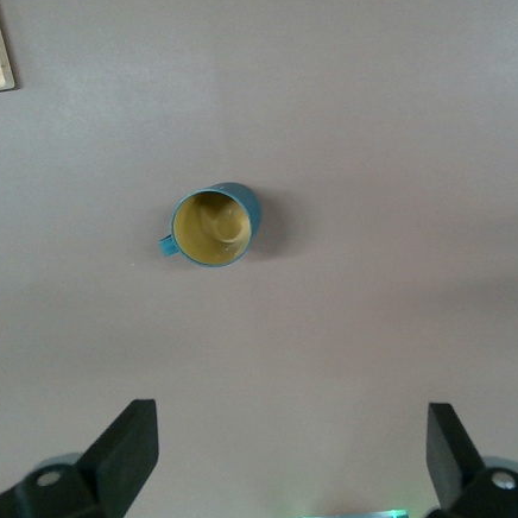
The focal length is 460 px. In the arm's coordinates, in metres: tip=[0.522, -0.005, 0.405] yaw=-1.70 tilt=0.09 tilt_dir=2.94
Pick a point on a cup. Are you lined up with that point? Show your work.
Cup: at (214, 220)
Spot straight below the gripper: (317, 225)
Gap right in the image ~ -0.124 m
Gap up in the image ~ 0.009 m
Image right, in the arm's axes = (cos(yaw), sin(yaw)) = (cos(-1.70), sin(-1.70)) = (-0.129, -0.992)
Image up, in the arm's axes = (-sin(yaw), cos(yaw)) = (0.992, -0.129)
Move = gap right * image right + gap up * image up = -0.124 * (-0.129, -0.992) + 0.009 * (0.992, -0.129) = (0.025, 0.122) m
Goal = tip + move = (0.522, -0.005) + (0.025, 0.122) = (0.547, 0.117) m
Distance to move = sqrt(0.025**2 + 0.122**2) = 0.125 m
Lined up (within 0.02 m)? 0.125 >= 0.02, so no
